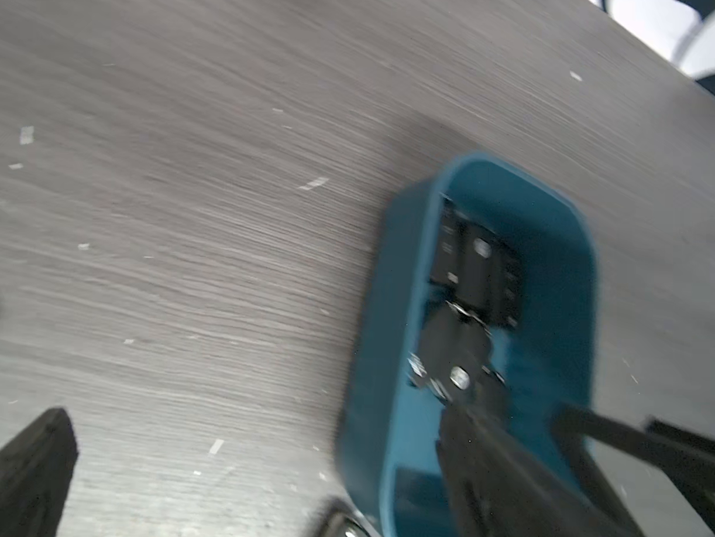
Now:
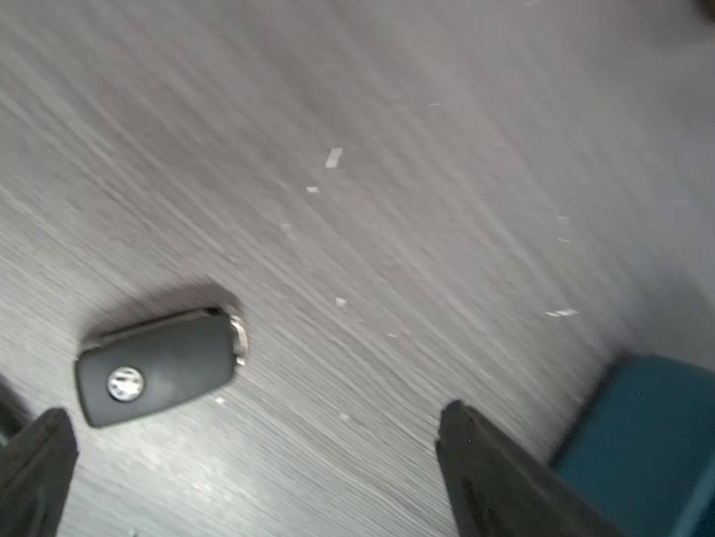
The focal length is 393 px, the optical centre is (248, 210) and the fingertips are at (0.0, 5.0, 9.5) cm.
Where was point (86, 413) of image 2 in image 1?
out of view
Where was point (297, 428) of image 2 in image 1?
[84, 368]
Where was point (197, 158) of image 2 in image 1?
out of view
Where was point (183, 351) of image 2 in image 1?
out of view
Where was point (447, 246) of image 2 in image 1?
[172, 168]
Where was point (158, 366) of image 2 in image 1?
out of view
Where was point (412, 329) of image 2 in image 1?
[168, 245]
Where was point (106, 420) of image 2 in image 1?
out of view
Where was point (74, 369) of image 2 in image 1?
out of view
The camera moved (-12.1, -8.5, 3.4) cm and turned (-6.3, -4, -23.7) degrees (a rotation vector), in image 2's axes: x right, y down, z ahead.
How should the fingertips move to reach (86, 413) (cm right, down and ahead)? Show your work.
In image 1: out of view, so can't triangulate
Depth by eye ~ 14.8 cm
Right of the camera ~ -6.1 cm
Down from the camera ~ 7.2 cm
From the fingertips = (right, down, depth) - fingertips = (-6.1, 7.2, 14.8) - (0.0, 5.0, 9.5) = (-6.1, 2.2, 5.3) cm
Between the fingers? no
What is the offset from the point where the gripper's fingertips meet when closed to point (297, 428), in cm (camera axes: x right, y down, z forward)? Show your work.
In image 1: (84, 368)
Lens distortion: small
Without the rotation = (84, 368) rotated by (6.3, 4, 23.7) degrees = (81, 249)
Parallax in x = 81 - 297 = -216 px
Pixels from centre = 81 - 248 = -167 px
Depth = (focal length * move right - pixels from centre * move ahead) / parallax = (393 * (-12.1) - (-167) * 3.4) / (-216) = (-4755.3 - (-567.8)) / (-216) = -4187.5 / (-216) = 19.4 cm
Right of the camera ~ 2.4 cm
Down from the camera ~ 10.1 cm
From the fingertips = (right, down, depth) - fingertips = (2.4, 10.1, 19.4) - (0.0, 5.0, 9.5) = (2.4, 5.1, 9.9) cm
Between the fingers? no
